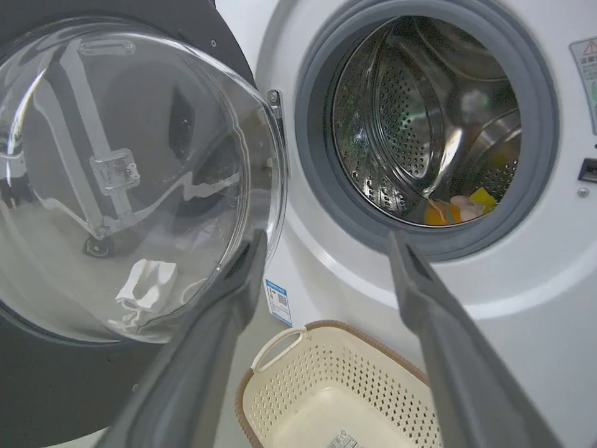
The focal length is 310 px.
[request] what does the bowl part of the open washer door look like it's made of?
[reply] It looks like clear plastic or glass.
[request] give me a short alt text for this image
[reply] A gripper's two fingers in front of an open front-load washing machine, with a laundry basket below.
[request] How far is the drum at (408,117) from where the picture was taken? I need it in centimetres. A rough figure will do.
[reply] 71 centimeters.
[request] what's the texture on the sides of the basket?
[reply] The sides are perforated with rows of small holes.
